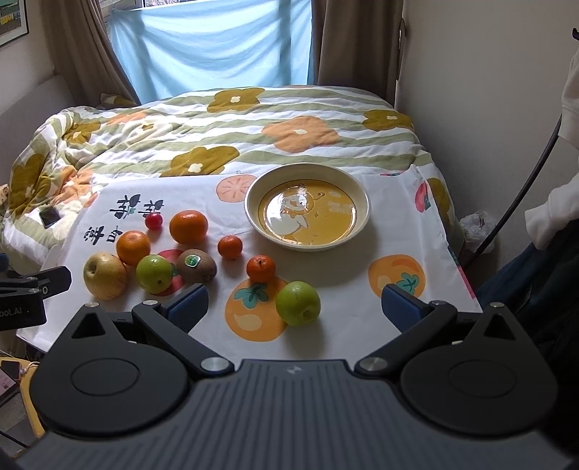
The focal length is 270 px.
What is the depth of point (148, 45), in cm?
125.4
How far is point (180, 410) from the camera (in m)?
0.040
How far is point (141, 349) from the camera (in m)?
0.057
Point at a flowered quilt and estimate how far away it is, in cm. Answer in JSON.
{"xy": [254, 131], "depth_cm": 99.0}
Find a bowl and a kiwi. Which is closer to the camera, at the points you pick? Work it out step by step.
Bowl: pixel (302, 206), depth ≈ 45.0 cm
Kiwi: pixel (195, 266), depth ≈ 33.3 cm
Comparison: 33.3 < 45.0
Closer to the camera: kiwi
